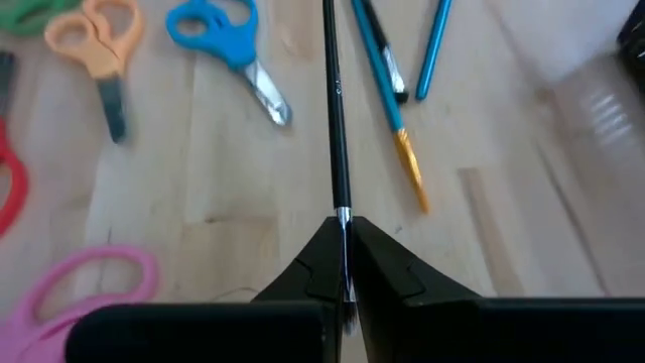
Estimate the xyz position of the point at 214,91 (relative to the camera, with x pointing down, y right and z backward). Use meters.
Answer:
(-0.050, -0.059, -0.183)

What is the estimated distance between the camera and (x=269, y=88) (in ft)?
0.589

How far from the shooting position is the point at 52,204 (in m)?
0.157

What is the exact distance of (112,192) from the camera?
0.523ft

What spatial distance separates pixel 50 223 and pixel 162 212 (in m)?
0.052

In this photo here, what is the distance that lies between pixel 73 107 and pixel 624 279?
0.932ft

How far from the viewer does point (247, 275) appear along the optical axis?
144 millimetres

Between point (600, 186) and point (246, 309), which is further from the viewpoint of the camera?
point (600, 186)

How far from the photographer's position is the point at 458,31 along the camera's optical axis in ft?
0.662

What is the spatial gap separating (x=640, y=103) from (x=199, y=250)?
0.798ft

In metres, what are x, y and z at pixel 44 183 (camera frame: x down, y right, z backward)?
(0.002, -0.136, -0.162)

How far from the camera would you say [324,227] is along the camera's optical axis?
0.097 meters

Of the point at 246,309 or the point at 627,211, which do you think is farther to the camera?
the point at 627,211

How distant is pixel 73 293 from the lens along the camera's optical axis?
138mm

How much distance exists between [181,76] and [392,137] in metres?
0.124

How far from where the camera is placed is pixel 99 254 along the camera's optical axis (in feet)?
0.475

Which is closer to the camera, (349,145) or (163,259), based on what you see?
(163,259)
